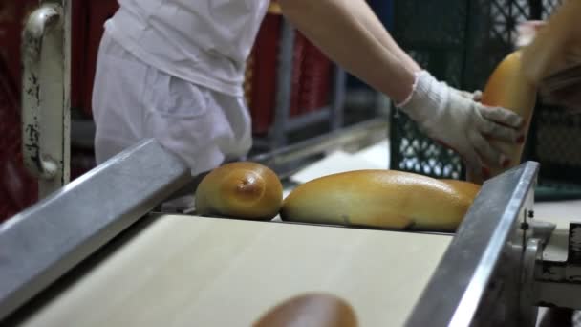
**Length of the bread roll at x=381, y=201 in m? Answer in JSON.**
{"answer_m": 0.25}

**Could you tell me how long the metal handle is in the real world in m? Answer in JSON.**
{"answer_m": 0.24}

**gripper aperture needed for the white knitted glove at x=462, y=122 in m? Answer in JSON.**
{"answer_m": 0.10}

